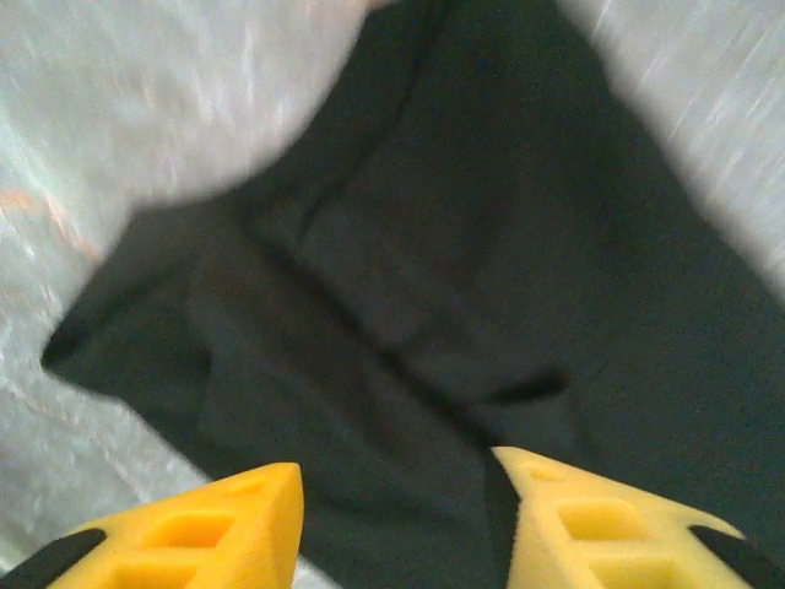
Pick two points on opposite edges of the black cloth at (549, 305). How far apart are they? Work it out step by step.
Physical size ≈ 21.7 cm
Edges: (307, 512), (685, 190)
Size in pixels = √((685 - 307)² + (512 - 190)²) = 497 px
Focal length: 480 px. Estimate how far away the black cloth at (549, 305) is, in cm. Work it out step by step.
Depth = focal length × physical size / size in pixels = 480 × 21.7 / 497 = 21.0 cm
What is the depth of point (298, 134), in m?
0.191
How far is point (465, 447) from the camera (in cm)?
21.7
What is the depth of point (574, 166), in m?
0.196
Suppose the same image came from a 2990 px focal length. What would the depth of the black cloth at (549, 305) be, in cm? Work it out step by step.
Depth = focal length × physical size / size in pixels = 2990 × 21.7 / 497 = 130.5 cm
